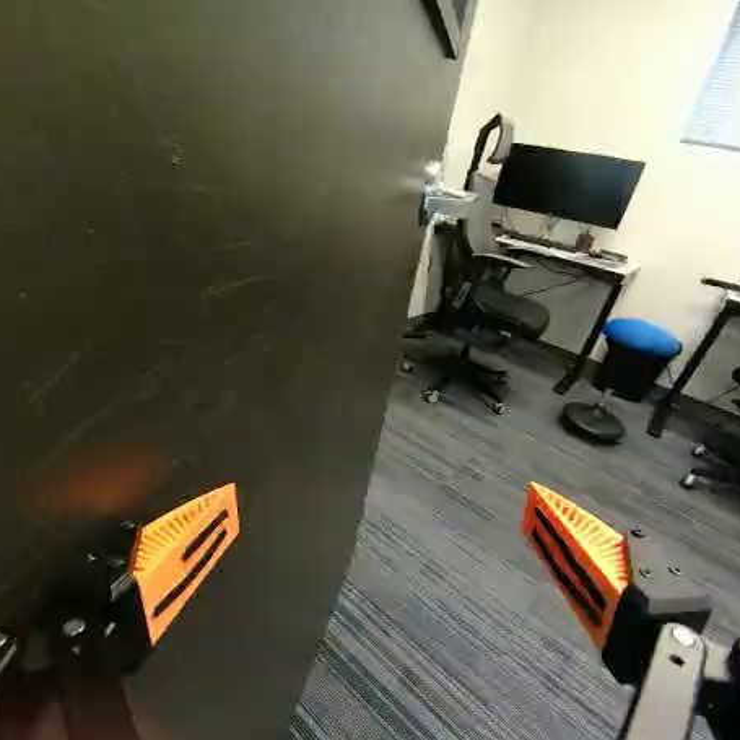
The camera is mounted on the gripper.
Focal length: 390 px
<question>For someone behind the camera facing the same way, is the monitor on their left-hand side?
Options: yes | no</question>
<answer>no</answer>
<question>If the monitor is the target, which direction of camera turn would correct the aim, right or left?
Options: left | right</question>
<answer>right</answer>
